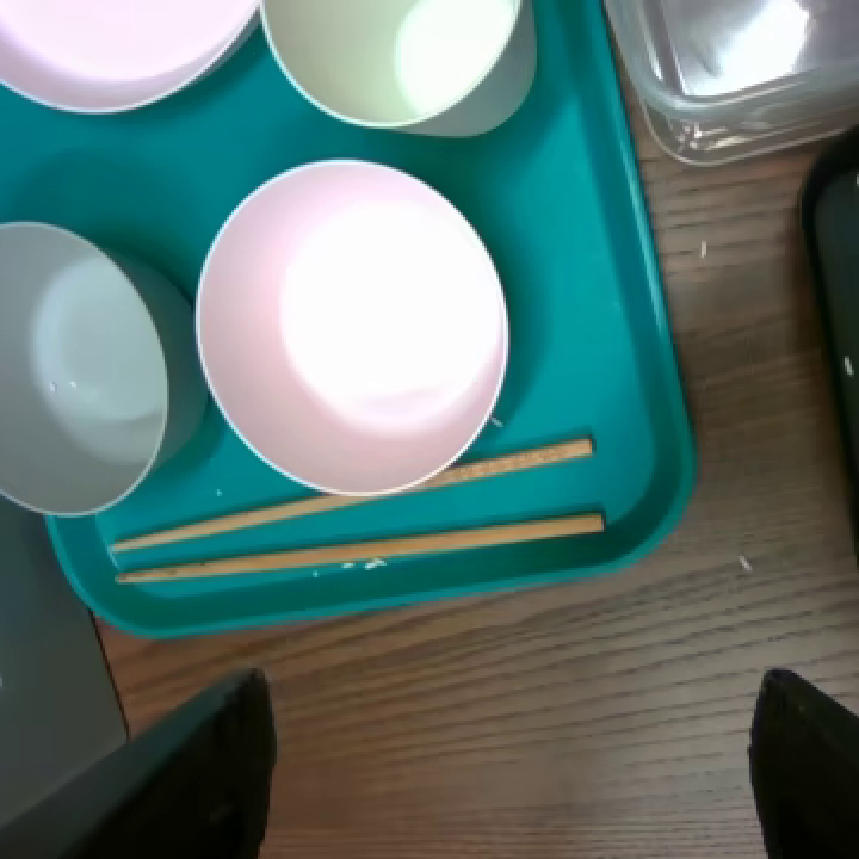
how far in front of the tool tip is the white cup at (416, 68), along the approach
25.5 cm
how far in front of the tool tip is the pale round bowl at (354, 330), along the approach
23.4 cm
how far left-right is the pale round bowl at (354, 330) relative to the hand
Left: 6.5 cm
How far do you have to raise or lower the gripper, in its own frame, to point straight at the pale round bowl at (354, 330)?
Down: 2.5 cm
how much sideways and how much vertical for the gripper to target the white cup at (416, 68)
Left: 3.7 cm, then up: 7.3 cm
